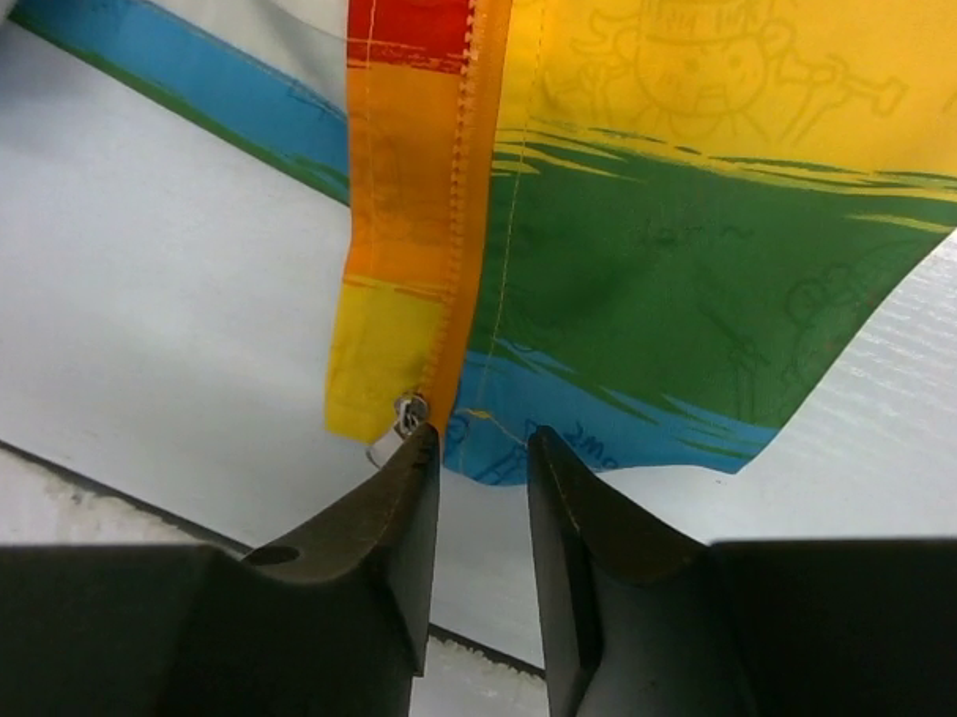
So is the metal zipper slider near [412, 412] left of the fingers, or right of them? left
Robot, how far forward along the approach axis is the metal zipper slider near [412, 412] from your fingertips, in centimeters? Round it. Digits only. 2
